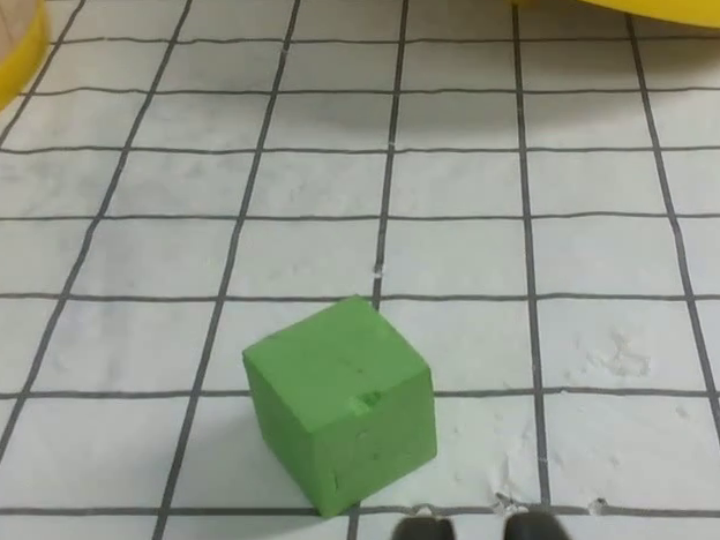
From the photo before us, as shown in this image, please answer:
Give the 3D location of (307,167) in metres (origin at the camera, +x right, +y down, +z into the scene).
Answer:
(-0.019, -0.037, 0.386)

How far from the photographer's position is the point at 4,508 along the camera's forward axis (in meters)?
0.276

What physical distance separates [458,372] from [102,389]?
0.103 meters

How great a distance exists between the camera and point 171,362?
0.313 metres

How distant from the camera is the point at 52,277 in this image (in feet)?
1.139

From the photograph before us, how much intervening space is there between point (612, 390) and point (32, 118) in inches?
10.16

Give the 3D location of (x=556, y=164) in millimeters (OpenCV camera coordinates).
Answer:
(71, -38, 376)

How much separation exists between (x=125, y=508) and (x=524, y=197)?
17.2cm

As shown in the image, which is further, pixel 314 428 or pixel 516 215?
pixel 516 215

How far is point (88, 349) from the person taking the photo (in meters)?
0.320

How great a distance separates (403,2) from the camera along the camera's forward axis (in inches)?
18.88

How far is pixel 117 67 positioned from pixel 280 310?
0.575ft

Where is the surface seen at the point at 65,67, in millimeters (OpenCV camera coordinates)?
(-123, -84, 454)

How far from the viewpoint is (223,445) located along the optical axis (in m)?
0.286

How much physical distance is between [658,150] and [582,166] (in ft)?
0.098

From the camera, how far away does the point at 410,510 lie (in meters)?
0.264

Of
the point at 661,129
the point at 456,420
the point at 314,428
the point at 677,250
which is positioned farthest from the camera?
the point at 661,129

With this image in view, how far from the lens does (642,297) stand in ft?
1.045

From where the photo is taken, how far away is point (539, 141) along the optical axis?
0.389 metres

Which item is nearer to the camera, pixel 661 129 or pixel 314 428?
pixel 314 428

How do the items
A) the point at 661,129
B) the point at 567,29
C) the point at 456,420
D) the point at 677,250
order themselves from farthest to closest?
the point at 567,29 → the point at 661,129 → the point at 677,250 → the point at 456,420

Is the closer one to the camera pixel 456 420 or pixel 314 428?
pixel 314 428

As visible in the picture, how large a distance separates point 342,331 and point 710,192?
6.38 inches
